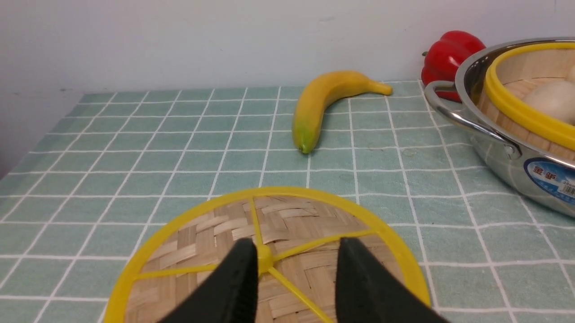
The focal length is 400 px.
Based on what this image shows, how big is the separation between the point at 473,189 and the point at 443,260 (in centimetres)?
9.3

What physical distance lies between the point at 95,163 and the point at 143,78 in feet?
0.584

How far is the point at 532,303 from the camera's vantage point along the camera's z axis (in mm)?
272

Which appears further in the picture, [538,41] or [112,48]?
[112,48]

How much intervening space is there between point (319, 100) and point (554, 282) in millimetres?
276

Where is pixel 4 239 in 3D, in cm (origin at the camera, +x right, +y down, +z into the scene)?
(-24.7, 6.4, 35.1)

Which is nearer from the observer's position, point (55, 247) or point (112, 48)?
point (55, 247)

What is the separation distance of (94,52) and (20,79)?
0.126m

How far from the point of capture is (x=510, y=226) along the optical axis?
0.327 meters

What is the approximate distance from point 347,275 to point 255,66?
0.484 m

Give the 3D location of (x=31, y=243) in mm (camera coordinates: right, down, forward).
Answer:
(-220, 66, 346)

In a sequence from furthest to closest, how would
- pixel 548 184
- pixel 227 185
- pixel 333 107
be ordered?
pixel 333 107 > pixel 227 185 > pixel 548 184

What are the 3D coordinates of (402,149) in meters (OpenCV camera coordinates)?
(0.118, -0.018, 0.423)

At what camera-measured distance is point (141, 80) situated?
57.1cm

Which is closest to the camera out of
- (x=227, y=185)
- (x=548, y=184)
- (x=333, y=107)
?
(x=548, y=184)

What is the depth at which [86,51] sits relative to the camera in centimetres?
54.5

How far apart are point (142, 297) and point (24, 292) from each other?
10.3 centimetres

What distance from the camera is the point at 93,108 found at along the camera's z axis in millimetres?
541

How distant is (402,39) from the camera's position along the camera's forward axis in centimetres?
52.3

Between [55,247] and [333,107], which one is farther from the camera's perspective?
[333,107]

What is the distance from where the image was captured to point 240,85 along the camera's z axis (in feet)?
1.873

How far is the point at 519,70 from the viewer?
0.432 m

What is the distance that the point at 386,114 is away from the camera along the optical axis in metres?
0.482
